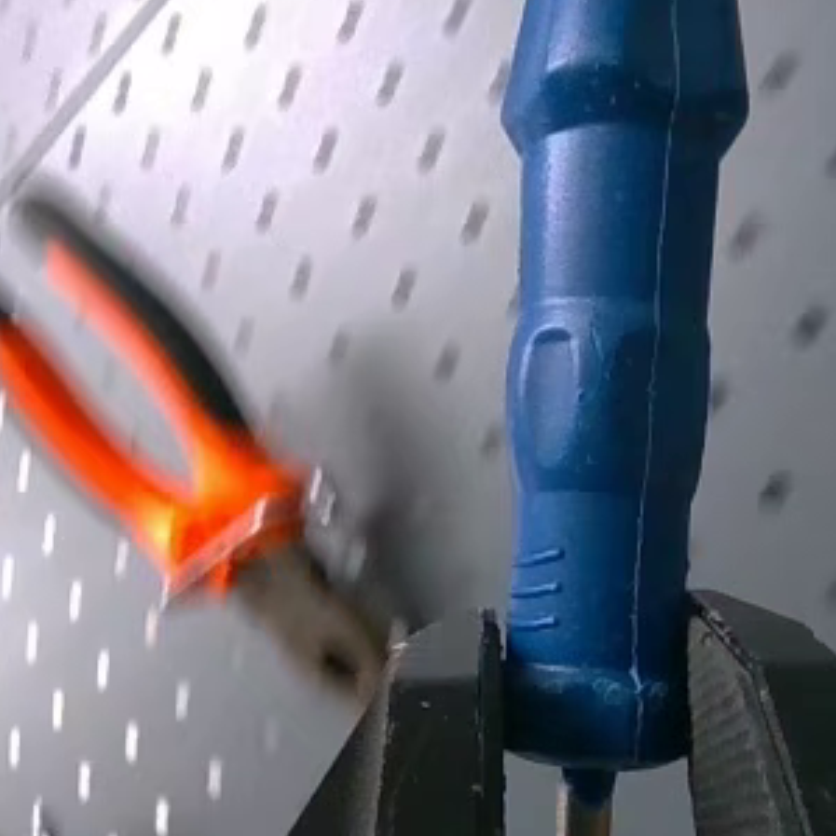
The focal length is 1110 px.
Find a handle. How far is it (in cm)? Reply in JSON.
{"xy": [622, 116], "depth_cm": 10.0}
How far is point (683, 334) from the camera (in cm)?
10.0
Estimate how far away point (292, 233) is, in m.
0.308
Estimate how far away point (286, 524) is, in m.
0.278
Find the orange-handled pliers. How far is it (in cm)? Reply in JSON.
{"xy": [225, 524], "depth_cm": 27.5}
